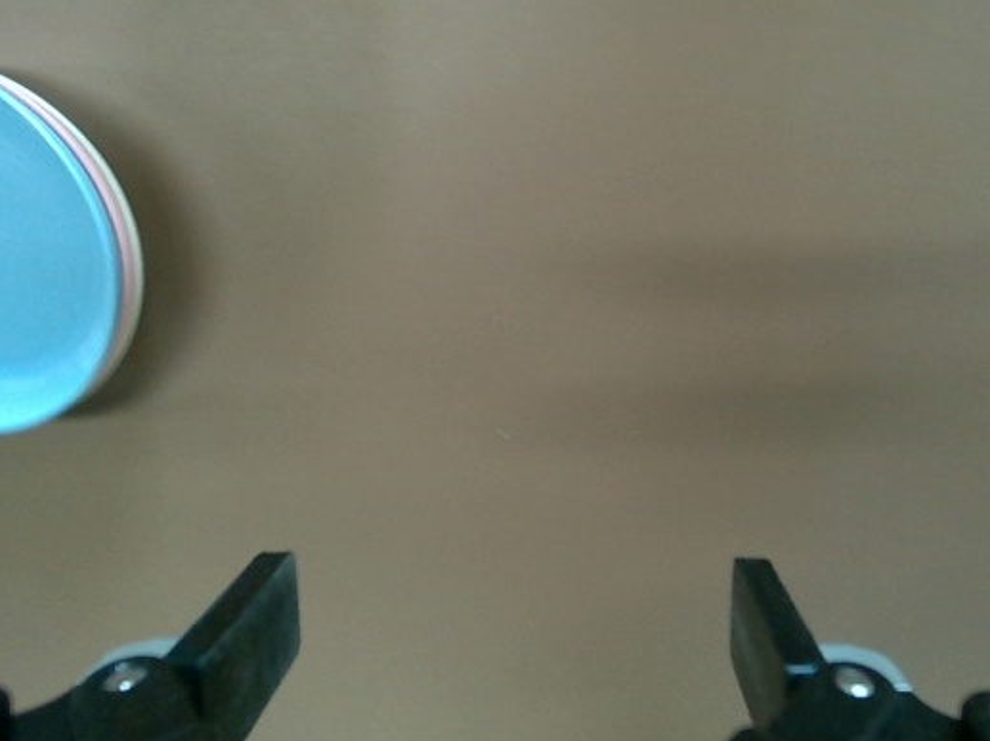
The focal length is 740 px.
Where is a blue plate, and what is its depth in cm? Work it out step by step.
Pixel: (37, 251)
Edge pixels: (38, 117), (38, 423)
Span in the image = 423 − 117 = 306 px
Physical span ≈ 15.5 cm
Distance = focal length × physical span ÷ span in the image = 740 × 15.5 ÷ 306 = 37.5 cm
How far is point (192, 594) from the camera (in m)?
0.464
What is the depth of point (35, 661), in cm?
47.5
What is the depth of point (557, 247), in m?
0.409
